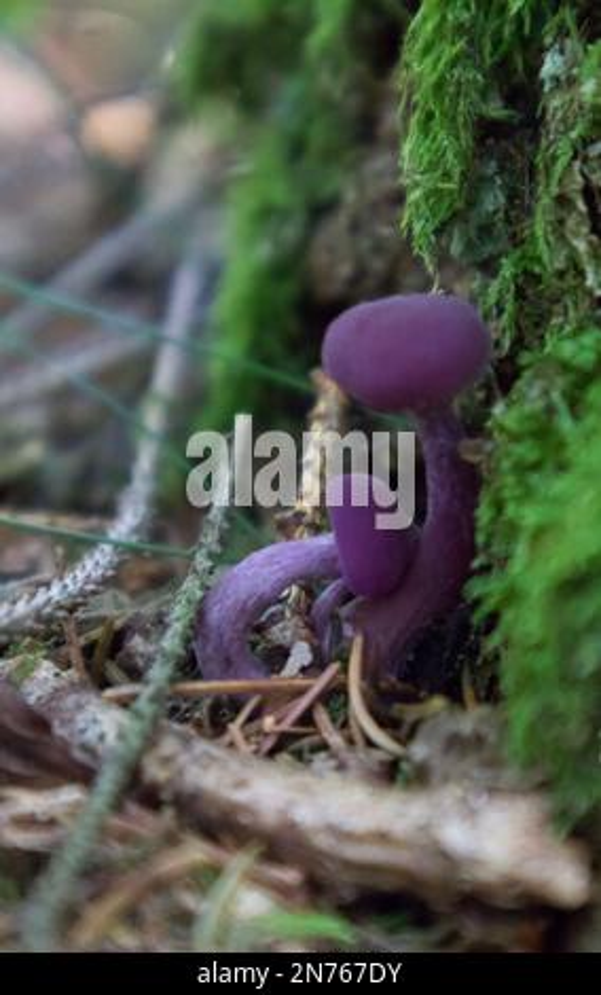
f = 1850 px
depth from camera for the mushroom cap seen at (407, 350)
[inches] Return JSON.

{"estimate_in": 8.4}

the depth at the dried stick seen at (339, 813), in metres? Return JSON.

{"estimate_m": 0.207}

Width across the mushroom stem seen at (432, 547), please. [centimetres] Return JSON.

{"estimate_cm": 0.7}

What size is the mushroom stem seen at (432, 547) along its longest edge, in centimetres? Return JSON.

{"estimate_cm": 3.2}

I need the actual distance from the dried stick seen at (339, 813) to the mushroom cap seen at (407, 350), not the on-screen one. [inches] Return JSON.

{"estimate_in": 2.1}

